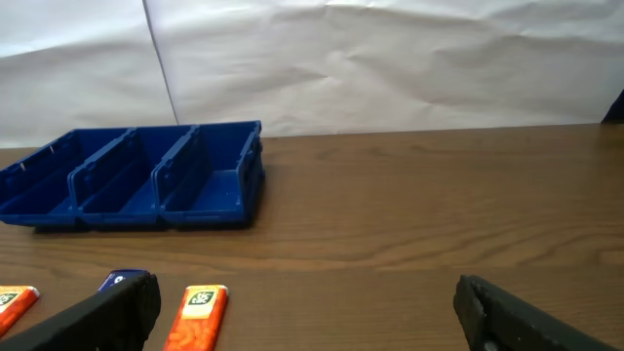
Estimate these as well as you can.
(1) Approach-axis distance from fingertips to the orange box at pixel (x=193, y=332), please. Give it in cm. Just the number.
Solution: 8.8
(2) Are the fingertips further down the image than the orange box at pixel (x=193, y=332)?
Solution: No.
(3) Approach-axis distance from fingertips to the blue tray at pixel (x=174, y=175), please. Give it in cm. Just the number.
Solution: 26.3
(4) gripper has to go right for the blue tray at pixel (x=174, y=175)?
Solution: No.
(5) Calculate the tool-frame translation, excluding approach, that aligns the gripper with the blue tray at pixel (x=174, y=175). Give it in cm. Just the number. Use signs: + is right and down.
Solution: (-16.9, 10.4)
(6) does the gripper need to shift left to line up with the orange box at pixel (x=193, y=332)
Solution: Yes.
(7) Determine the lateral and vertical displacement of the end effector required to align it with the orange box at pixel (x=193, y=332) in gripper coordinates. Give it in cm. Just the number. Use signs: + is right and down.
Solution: (-9.4, 15.3)
